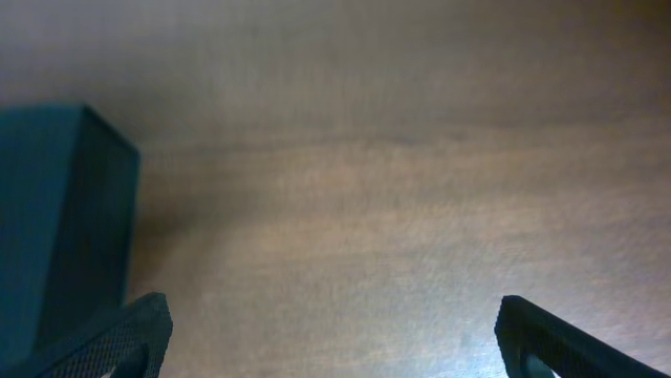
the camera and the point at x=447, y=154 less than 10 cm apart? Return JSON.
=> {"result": false}
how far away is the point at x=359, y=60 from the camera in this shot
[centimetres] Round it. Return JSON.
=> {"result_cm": 36}
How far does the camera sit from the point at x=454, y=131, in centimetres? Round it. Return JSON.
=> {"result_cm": 33}
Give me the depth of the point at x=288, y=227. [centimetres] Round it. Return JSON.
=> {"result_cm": 30}
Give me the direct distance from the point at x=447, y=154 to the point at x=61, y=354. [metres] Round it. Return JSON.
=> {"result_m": 0.31}
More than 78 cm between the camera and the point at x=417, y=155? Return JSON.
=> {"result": false}
